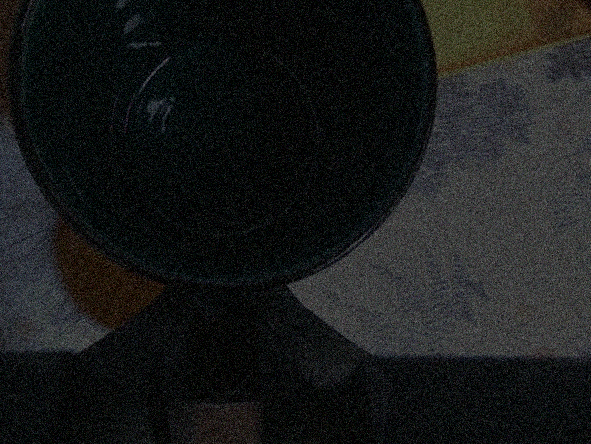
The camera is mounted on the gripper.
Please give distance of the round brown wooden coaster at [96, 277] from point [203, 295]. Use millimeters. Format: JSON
{"answer_mm": 193}
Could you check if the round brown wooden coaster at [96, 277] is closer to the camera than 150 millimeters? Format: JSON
{"answer": false}
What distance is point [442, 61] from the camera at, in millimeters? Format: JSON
{"answer_mm": 325}
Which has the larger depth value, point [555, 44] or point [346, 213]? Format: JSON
{"answer": "point [555, 44]"}
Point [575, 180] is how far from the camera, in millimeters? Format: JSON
{"answer_mm": 351}
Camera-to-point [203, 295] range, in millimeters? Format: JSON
{"answer_mm": 106}
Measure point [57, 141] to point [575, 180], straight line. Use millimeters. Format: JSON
{"answer_mm": 351}
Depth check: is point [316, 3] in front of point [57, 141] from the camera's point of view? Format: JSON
{"answer": false}
